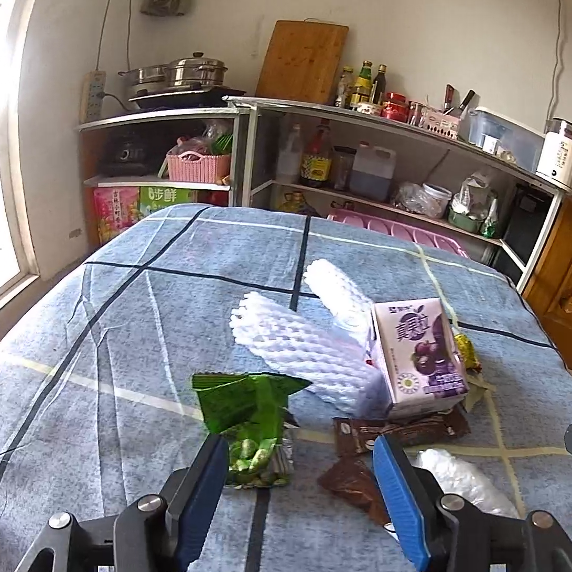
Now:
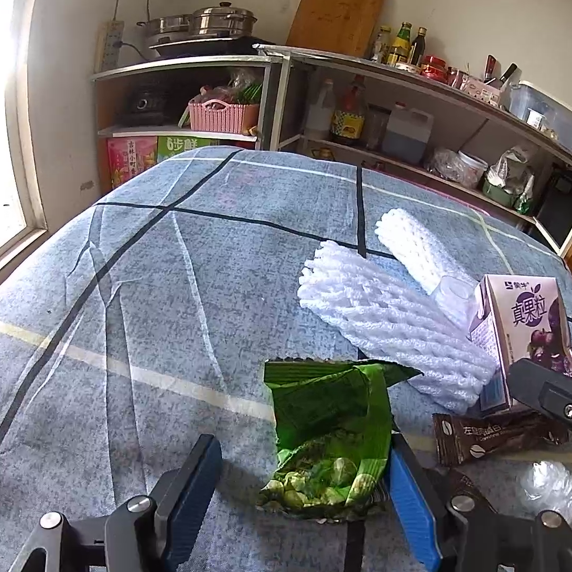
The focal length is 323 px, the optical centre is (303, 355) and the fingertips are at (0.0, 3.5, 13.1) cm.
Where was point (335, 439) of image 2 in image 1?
[242, 427]
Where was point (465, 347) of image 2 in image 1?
[347, 363]
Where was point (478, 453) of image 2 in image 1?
[372, 446]
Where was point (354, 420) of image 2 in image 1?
[256, 414]
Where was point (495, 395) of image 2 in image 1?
[382, 399]
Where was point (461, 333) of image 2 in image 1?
[349, 353]
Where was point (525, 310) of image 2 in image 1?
[409, 328]
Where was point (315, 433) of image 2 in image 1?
[231, 424]
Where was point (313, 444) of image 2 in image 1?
[228, 431]
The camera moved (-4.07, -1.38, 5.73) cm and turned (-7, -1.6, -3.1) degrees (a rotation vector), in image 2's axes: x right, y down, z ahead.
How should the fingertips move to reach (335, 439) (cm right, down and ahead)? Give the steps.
Same point in image 1: (242, 427)
Lens distortion: small
Corrected for the turn = (242, 427) rotated by (7, 1.6, 3.1) degrees = (250, 383)
Parallax in x = 250 − 335 = -85 px
Pixels from centre = 250 − 303 = -53 px
Depth = (focal length × move right − pixels from centre × move ahead) / parallax = (323 × (-4.07) − (-53) × 5.73) / (-85) = (-1314.61 − (-303.69)) / (-85) = -1010.92 / (-85) = 11.9 cm
Right of the camera = (x − centre x) × depth / focal length = (335 − 303) × 11.9 / 323 = 1.2 cm
Down from the camera = (y − centre y) × depth / focal length = (439 − 355) × 11.9 / 323 = 3.1 cm
From the fingertips = (right, down, depth) − fingertips = (1.2, 3.1, 11.9) − (0.0, 3.5, 13.1) = (1.2, -0.4, -1.2) cm
Between the fingers? yes
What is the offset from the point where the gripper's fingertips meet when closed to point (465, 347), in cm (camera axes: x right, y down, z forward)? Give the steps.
Same point in image 1: (347, 363)
Lens distortion: too large to triangulate
Estimated depth ≈ 13.3 cm
Right of the camera ≈ 7.3 cm
Down from the camera ≈ -0.4 cm
From the fingertips = (right, down, depth) − fingertips = (7.3, -0.4, 13.3) − (0.0, 3.5, 13.1) = (7.3, -3.9, 0.2) cm
Between the fingers? no
